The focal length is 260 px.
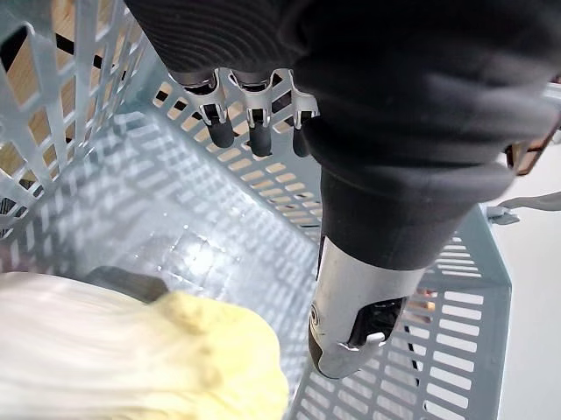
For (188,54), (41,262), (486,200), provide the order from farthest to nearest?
(41,262) → (188,54) → (486,200)

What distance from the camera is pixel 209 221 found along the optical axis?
29.3cm

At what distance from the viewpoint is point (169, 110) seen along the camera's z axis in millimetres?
257

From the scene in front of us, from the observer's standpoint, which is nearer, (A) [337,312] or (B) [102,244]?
(A) [337,312]

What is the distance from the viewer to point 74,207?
223mm

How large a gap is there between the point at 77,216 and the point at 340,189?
0.245 meters

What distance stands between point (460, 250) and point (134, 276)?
31.1 centimetres

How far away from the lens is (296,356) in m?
0.337

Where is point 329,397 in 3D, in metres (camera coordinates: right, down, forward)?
(0.048, 0.210, 0.311)

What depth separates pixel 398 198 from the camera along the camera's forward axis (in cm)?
6.3

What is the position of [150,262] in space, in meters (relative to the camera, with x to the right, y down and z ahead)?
(-0.133, 0.043, 0.256)

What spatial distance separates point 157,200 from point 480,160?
26.8 cm

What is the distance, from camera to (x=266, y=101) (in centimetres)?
15.5

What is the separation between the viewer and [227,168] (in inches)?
11.85

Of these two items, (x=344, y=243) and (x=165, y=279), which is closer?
(x=344, y=243)

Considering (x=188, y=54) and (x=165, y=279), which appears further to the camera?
(x=165, y=279)

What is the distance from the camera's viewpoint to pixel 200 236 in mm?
286

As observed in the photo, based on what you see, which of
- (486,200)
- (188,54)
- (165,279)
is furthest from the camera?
(165,279)

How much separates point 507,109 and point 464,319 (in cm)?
30.3

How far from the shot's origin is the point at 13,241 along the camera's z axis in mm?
197

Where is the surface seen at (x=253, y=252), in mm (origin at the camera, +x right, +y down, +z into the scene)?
(-42, 42, 321)

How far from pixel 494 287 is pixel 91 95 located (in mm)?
388

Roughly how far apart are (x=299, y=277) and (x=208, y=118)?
247 mm
